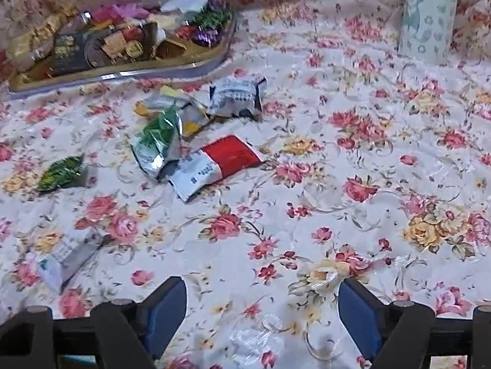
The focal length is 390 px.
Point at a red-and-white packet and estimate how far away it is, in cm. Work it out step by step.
Location: (229, 155)
Opposite edges: (172, 185), (249, 146)
Span in pixels = √((249 - 172)² + (185 - 146)²) = 86 px
Actual span ≈ 7.1 cm
Distance = focal length × actual span / span in pixels = 390 × 7.1 / 86 = 32.2 cm
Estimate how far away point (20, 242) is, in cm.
28.0
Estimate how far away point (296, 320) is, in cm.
22.5
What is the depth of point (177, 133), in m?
0.317
